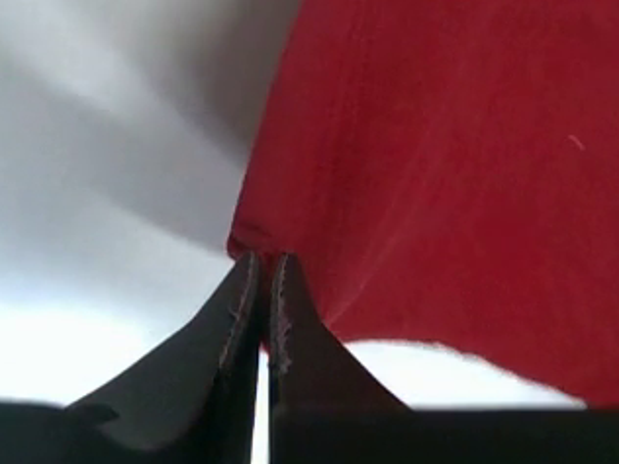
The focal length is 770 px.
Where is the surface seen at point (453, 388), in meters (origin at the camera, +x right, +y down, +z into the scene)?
(0.064, 0.069, 0.348)

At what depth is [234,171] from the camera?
0.228 metres

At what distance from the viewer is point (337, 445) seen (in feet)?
0.111

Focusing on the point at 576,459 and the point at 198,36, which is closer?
the point at 576,459

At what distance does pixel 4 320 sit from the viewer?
207mm

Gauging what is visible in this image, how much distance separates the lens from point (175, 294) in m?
0.237

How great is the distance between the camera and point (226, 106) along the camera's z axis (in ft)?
0.709

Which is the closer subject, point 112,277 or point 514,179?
point 112,277

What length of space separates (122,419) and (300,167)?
162 mm

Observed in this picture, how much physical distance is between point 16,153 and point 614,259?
24.8cm

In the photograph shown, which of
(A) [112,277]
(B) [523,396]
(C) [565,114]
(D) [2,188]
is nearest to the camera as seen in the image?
(D) [2,188]

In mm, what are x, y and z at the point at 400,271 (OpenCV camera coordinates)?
(32, 14, 275)

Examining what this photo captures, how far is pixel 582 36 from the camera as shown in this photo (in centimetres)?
26.0

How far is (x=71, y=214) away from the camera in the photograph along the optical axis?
203 millimetres

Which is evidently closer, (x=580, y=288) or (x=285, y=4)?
(x=285, y=4)

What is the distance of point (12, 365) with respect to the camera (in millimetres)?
215

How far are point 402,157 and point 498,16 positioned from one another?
2.12 inches

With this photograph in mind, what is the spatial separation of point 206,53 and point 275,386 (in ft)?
0.448

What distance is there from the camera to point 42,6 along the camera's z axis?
0.570 feet

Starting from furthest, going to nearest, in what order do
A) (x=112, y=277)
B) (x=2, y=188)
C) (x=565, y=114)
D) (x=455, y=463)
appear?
(x=565, y=114) > (x=112, y=277) > (x=2, y=188) > (x=455, y=463)

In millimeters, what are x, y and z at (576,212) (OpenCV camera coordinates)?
(104, -8, 301)

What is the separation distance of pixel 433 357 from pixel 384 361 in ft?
0.090

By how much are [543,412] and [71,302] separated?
0.197 metres
